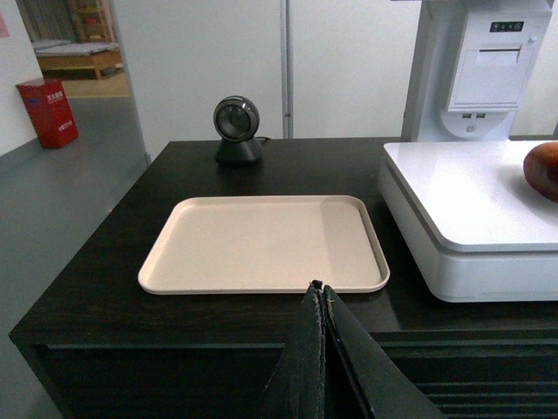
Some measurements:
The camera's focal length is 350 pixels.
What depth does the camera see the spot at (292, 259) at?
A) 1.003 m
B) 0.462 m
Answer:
B)
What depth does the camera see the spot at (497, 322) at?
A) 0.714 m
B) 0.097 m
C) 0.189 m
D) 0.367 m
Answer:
D)
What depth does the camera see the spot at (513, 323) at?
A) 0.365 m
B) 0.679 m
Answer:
A)
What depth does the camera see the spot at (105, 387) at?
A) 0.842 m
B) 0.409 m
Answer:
B)
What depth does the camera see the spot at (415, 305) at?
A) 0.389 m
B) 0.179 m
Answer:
A)
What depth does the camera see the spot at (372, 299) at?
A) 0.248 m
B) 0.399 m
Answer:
B)
